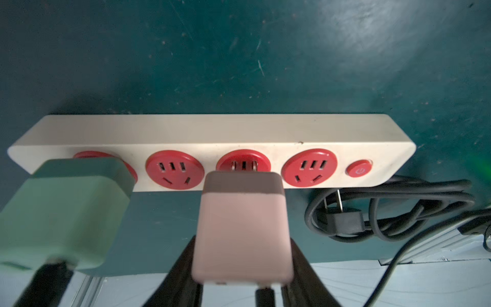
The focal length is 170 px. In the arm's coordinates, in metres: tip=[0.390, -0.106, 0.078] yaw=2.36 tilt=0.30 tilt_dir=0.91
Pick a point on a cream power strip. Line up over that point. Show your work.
Cream power strip: at (212, 132)
Where the gripper would land: (240, 153)
Offset right in the image ≈ -0.016 m
Offset up in the image ≈ 0.036 m
Image right, in the arm's axes = (cos(yaw), sin(yaw)) = (cos(2.36), sin(2.36)) = (-0.710, 0.704)
Image up, in the arm's axes = (-sin(yaw), cos(yaw)) = (-0.704, -0.710)
Move = offset right × image right + offset up × image up = -0.016 × (-0.710, 0.704) + 0.036 × (-0.704, -0.710) = (-0.014, -0.037) m
Target = tip + move = (0.390, -0.106) + (-0.014, -0.037) = (0.376, -0.143) m
Distance to move = √((-0.014)² + (-0.037)²) = 0.040 m
Already lined up (within 0.02 m)? 0.040 ≥ 0.02, so no
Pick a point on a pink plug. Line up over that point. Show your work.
Pink plug: at (241, 231)
Where the gripper would land: (240, 153)
Offset right in the image ≈ -0.001 m
Offset up in the image ≈ 0.029 m, ignoring height (the point only appears below the landing spot because of the viewpoint)
Image right, in the arm's axes = (cos(yaw), sin(yaw)) = (cos(2.36), sin(2.36)) = (-0.710, 0.704)
Image up, in the arm's axes = (-sin(yaw), cos(yaw)) = (-0.704, -0.710)
Move = offset right × image right + offset up × image up = -0.001 × (-0.710, 0.704) + 0.029 × (-0.704, -0.710) = (-0.020, -0.021) m
Target = tip + move = (0.390, -0.106) + (-0.020, -0.021) = (0.370, -0.127) m
Distance to move = √((-0.020)² + (-0.021)²) = 0.029 m
Already lined up (within 0.02 m)? 0.029 ≥ 0.02, so no
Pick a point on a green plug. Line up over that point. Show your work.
Green plug: at (61, 212)
Where the gripper would land: (240, 153)
Offset right in the image ≈ -0.076 m
Offset up in the image ≈ 0.034 m, ignoring height (the point only appears below the landing spot because of the viewpoint)
Image right, in the arm's axes = (cos(yaw), sin(yaw)) = (cos(2.36), sin(2.36)) = (-0.710, 0.704)
Image up, in the arm's axes = (-sin(yaw), cos(yaw)) = (-0.704, -0.710)
Move = offset right × image right + offset up × image up = -0.076 × (-0.710, 0.704) + 0.034 × (-0.704, -0.710) = (0.030, -0.078) m
Target = tip + move = (0.390, -0.106) + (0.030, -0.078) = (0.420, -0.184) m
Distance to move = √(0.030² + (-0.078)²) = 0.084 m
Already lined up (within 0.02 m)? 0.084 ≥ 0.02, so no
